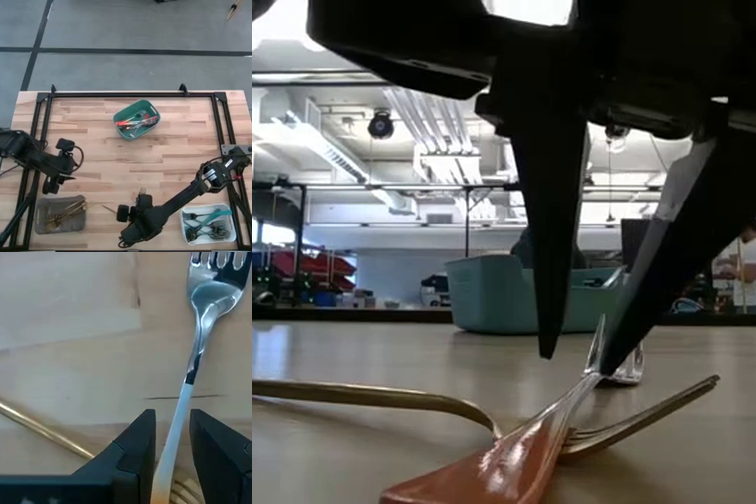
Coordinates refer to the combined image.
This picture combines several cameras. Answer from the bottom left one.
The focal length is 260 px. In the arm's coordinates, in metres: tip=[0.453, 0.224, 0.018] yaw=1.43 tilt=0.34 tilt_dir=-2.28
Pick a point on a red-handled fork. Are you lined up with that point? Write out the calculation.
Red-handled fork: pixel (196, 349)
Where the gripper would land: (184, 413)
Gap right in the image ≈ 0.004 m
Gap up in the image ≈ 0.031 m
Image right, in the arm's axes = (cos(yaw), sin(yaw)) = (cos(1.43), sin(1.43)) = (0.140, 0.990)
Image up, in the arm's axes = (-sin(yaw), cos(yaw)) = (-0.990, 0.140)
Move = gap right · image right + gap up · image up = 0.004 · (0.140, 0.990) + 0.031 · (-0.990, 0.140) = (-0.030, 0.008) m
New position = tip + move = (0.453, 0.224) + (-0.030, 0.008) = (0.423, 0.232) m
Length of the move = √((-0.030)² + 0.008²) = 0.031 m
Lined up (within 0.02 m)? 0.031 ≥ 0.02, so no
